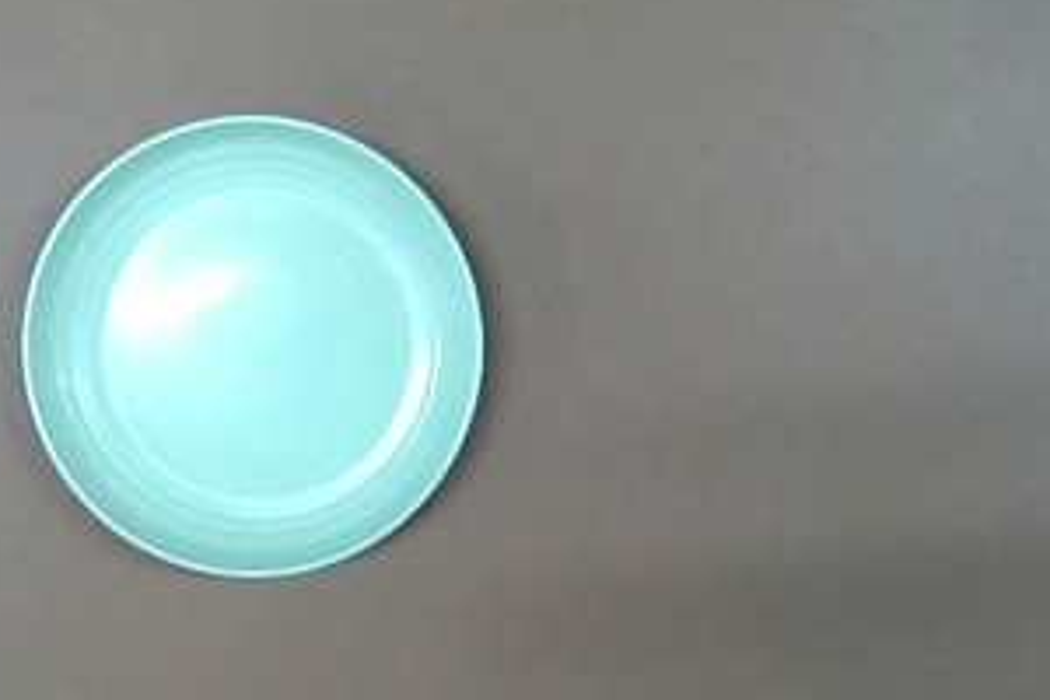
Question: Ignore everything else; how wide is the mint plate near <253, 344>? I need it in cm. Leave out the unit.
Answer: 20.1

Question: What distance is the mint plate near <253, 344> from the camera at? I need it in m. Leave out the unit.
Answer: 0.609

